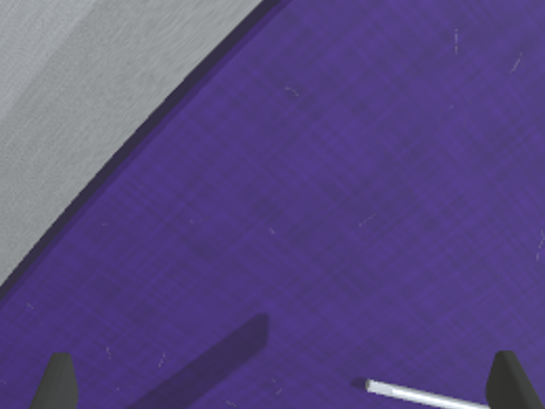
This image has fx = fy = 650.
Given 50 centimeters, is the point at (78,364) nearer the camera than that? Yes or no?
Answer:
Yes.
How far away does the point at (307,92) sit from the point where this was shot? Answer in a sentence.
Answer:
I'd estimate 19.6 centimeters.
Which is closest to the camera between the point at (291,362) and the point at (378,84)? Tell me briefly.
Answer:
The point at (378,84), by the look of it.
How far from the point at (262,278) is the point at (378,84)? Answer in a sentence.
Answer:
It's about 7.9 centimeters.
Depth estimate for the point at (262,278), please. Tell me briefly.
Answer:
About 22.7 centimeters from the camera.
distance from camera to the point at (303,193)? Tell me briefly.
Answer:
Looks like 21.2 centimeters.
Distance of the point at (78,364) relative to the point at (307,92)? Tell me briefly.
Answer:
Roughly 13.8 centimeters.
